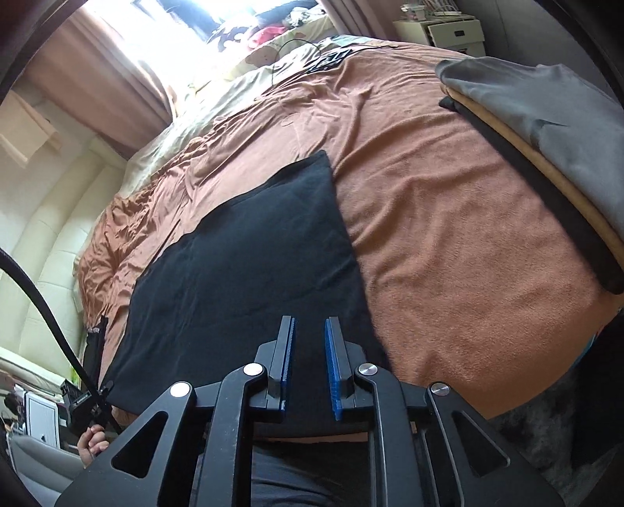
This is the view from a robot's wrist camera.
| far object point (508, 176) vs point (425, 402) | Point (508, 176). |
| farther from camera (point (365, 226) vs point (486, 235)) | Point (365, 226). |
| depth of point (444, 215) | 25 cm. |
